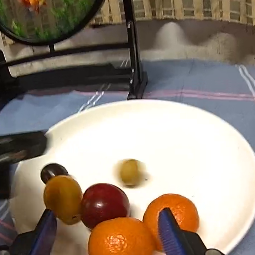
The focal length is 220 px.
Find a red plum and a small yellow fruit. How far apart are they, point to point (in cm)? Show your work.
Red plum: pixel (105, 204), depth ≈ 16.6 cm
Small yellow fruit: pixel (130, 172), depth ≈ 21.2 cm
Gap in the image plane ≈ 3.3 cm
Depth gap = 21.2 - 16.6 = 4.6 cm
Distance = √(gap in the image plane² + depth gap²) = √(3.3² + 4.6²) = 5.7 cm
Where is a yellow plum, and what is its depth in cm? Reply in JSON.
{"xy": [63, 198], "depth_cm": 18.5}
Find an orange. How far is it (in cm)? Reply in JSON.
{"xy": [121, 245], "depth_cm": 13.0}
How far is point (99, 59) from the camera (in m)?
1.051
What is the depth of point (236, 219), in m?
0.151
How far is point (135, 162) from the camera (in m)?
0.218
